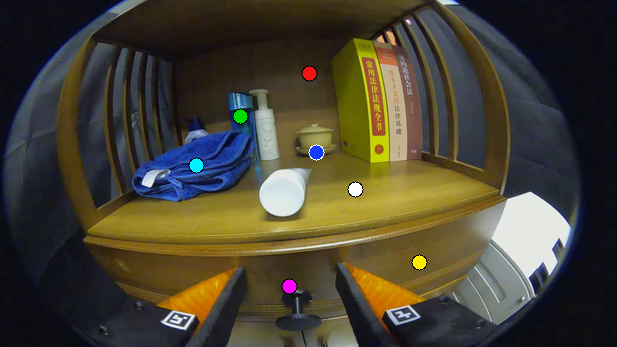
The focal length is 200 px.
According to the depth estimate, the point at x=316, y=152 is 0.428m from the camera.
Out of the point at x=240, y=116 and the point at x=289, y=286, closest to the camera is the point at x=289, y=286.
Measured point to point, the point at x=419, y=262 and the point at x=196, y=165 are 0.301m apart.
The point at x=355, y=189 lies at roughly 0.233m from the camera.
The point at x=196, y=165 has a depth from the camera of 0.239m.
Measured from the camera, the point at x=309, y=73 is 0.456m away.
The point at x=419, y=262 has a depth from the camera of 0.158m.
